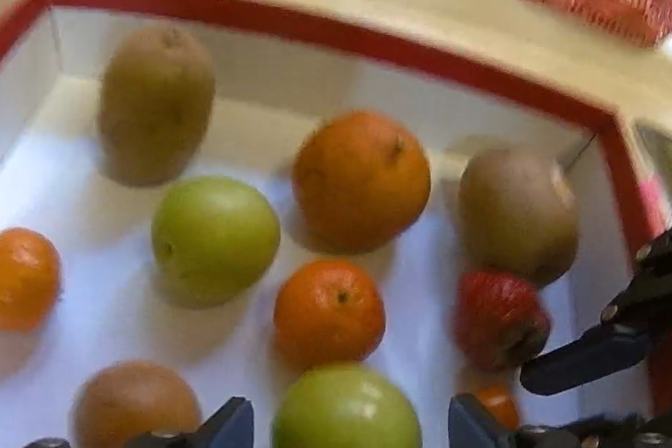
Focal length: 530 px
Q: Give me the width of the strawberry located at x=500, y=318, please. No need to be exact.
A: Approx. 4 cm
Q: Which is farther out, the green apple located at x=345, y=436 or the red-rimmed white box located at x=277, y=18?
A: The red-rimmed white box
